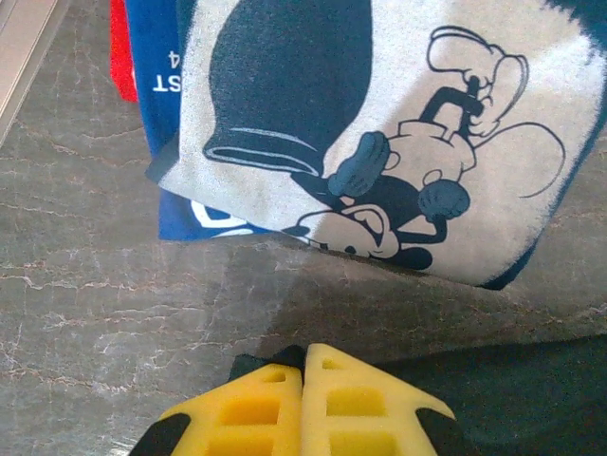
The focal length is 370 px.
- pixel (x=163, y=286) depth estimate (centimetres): 23.1
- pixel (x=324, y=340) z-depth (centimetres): 24.4
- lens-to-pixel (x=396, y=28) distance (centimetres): 12.8
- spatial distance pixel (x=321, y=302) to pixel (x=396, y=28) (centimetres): 16.6
